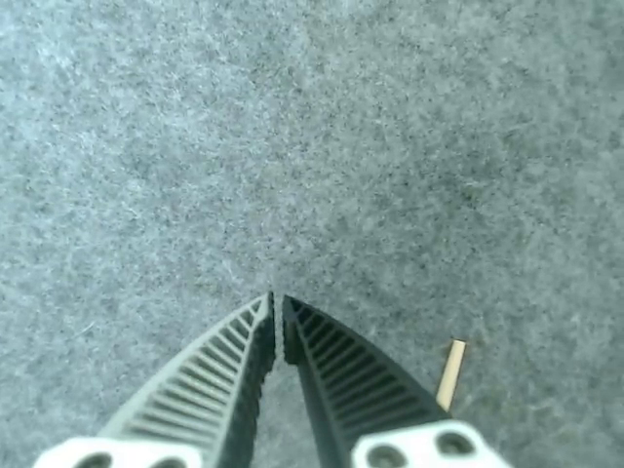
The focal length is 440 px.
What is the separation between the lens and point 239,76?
156 mm

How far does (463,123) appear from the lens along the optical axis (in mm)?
172

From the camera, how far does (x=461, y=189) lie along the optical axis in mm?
173

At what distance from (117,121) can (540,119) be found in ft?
0.527

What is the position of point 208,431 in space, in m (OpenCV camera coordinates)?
(-0.018, 0.036, 0.080)

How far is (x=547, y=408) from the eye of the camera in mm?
186

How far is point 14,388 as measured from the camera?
0.147m

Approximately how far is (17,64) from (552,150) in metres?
0.198

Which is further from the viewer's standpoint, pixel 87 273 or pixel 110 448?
pixel 87 273

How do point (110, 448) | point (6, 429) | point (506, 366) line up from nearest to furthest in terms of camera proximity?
point (110, 448), point (6, 429), point (506, 366)

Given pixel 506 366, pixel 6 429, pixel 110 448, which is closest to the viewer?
pixel 110 448

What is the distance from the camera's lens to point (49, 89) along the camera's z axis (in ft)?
0.475

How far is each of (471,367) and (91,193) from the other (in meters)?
0.157

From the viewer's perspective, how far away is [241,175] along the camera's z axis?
15.7cm

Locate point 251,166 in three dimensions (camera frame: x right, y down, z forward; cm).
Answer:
(-2.1, -2.5, 15.8)

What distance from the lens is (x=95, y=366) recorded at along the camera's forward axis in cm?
15.1

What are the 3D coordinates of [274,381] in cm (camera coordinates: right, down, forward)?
(-1.3, 5.4, 16.2)

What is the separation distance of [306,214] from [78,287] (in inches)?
3.23

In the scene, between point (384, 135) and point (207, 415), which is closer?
point (207, 415)

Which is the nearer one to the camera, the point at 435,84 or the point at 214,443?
the point at 214,443

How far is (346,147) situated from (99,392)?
122 millimetres

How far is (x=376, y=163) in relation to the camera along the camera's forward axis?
0.545 ft

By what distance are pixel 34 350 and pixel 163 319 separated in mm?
43
